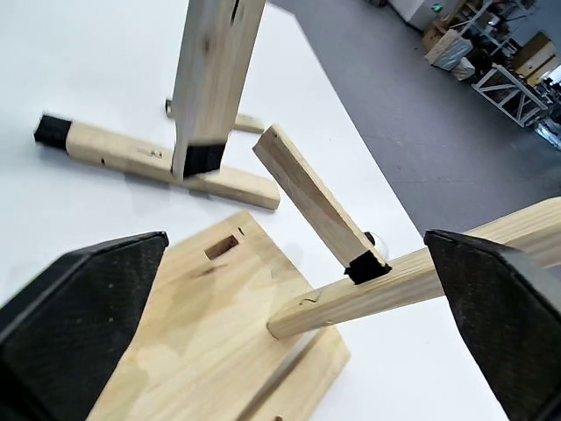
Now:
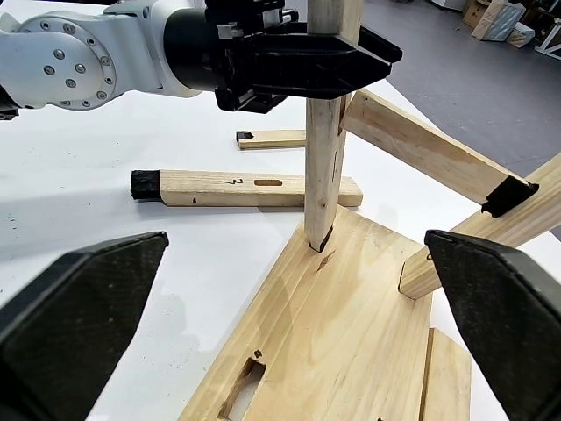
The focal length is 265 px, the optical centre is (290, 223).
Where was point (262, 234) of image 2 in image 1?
[174, 208]
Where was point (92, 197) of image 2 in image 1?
out of view
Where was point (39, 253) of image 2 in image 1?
out of view
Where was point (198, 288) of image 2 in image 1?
hidden
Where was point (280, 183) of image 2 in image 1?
hidden
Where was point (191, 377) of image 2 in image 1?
hidden
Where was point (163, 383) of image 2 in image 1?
hidden
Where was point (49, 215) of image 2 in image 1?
out of view
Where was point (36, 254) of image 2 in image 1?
out of view
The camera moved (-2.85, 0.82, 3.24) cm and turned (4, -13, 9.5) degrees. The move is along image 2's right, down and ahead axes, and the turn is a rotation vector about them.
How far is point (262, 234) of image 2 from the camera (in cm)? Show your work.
Same point in image 1: (174, 208)
Lens distortion: small
Corrected for the turn = (174, 208) rotated by (-4, 13, -9.5) degrees = (241, 240)
Parallax in x = 241 - 262 = -21 px
Pixels from centre = 241 - 290 = -49 px
Depth = (focal length * move right - pixels from centre * move ahead) / parallax = (265 * (-2.85) - (-49) * 3.24) / (-21) = (-755.25 - (-158.76)) / (-21) = -596.49 / (-21) = 28.4 cm
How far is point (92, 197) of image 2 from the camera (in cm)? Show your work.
Same point in image 1: out of view, so can't triangulate
Depth by eye ≈ 26.8 cm
